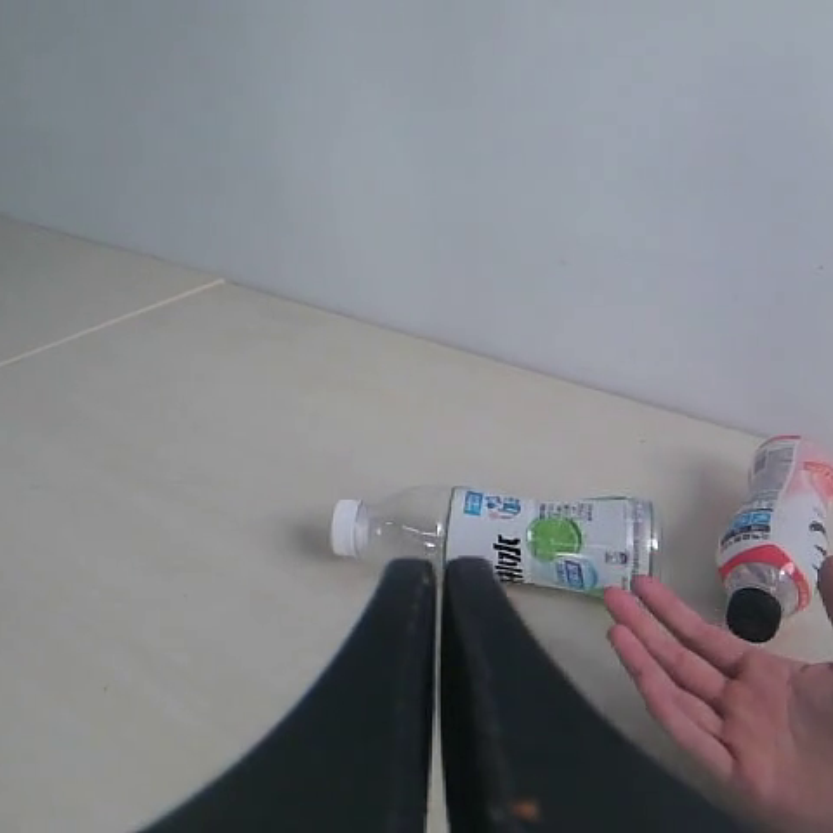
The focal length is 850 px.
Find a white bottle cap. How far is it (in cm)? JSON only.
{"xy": [346, 512], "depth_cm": 61.6}
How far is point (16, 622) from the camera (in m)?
0.60
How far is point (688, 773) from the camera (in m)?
0.48
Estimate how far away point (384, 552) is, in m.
0.61
